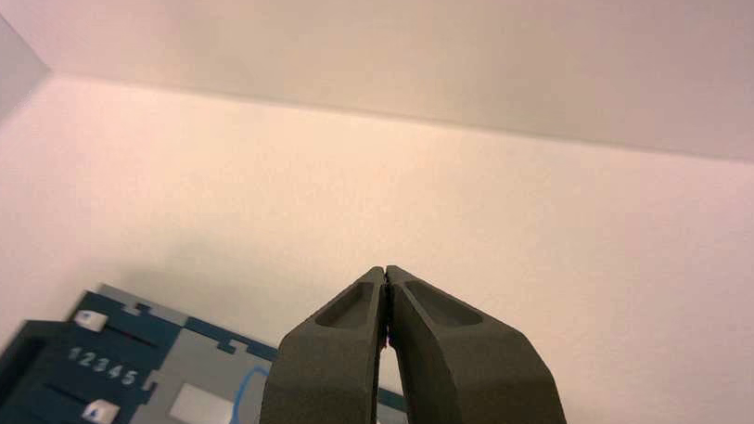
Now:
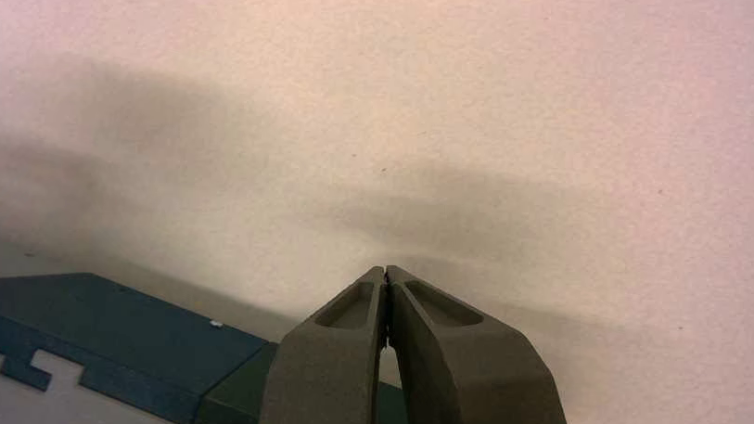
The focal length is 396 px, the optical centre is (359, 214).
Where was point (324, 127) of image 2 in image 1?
[338, 271]
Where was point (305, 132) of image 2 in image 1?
[329, 273]
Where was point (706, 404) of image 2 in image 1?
hidden
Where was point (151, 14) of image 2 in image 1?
[260, 221]
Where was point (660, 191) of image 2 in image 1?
[498, 297]
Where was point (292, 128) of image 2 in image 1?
[323, 272]
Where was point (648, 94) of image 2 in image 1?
[489, 253]
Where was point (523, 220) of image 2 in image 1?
hidden
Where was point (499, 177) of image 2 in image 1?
hidden
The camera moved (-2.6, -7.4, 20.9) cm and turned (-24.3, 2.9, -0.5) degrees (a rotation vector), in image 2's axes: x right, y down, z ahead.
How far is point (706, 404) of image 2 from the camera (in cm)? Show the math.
Match in image 1: hidden, so can't triangulate
Estimated depth ≈ 17.6 cm
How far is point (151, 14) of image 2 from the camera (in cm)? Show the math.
Match in image 1: (260, 221)
Lens distortion: small
Without the rotation = (260, 221) rotated by (24.3, -2.9, 0.5) degrees = (229, 41)
Shift in x = 229 - 151 = 78 px
Pixels from centre = 229 - 359 = -130 px
Depth = (focal length * move right - pixels from centre * move ahead) / shift = (396 * (-2.6) - (-130) * 20.9) / 78 = (-1029.6 - (-2717)) / 78 = 1687.4 / 78 = 21.6 cm
